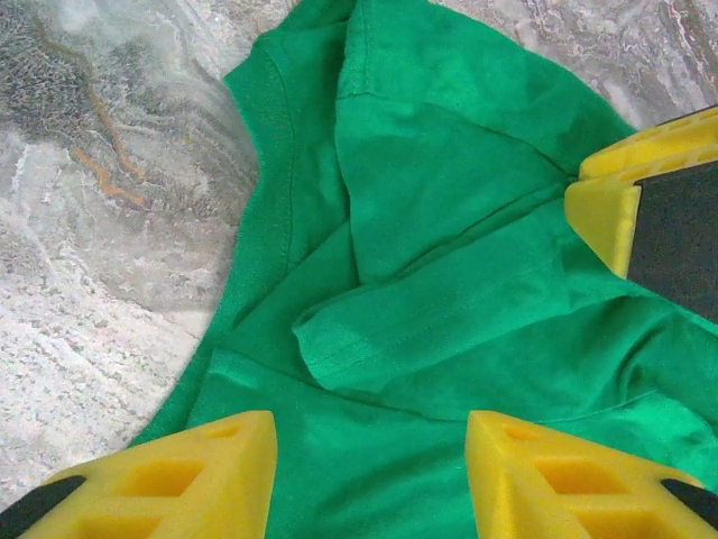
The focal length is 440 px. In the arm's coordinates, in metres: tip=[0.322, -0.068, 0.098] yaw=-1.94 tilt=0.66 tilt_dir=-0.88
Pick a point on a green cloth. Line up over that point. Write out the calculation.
Green cloth: pixel (415, 286)
Going straight down, the gripper lands at: (300, 387)
Offset right in the picture ~ 0.040 m
Offset up in the picture ~ 0.037 m
Picture right, in the arm's axes = (cos(yaw), sin(yaw)) = (cos(-1.94), sin(-1.94)) = (-0.361, -0.933)
Picture up, in the arm's axes = (-sin(yaw), cos(yaw)) = (0.933, -0.361)
Move = offset right * picture right + offset up * picture up = 0.040 * (-0.361, -0.933) + 0.037 * (0.933, -0.361) = (0.020, -0.051) m
Target = tip + move = (0.322, -0.068) + (0.020, -0.051) = (0.342, -0.119) m
Distance to move = sqrt(0.020**2 + (-0.051)**2) = 0.055 m
Lined up before the move (within 0.02 m)? 0.055 >= 0.02, so no
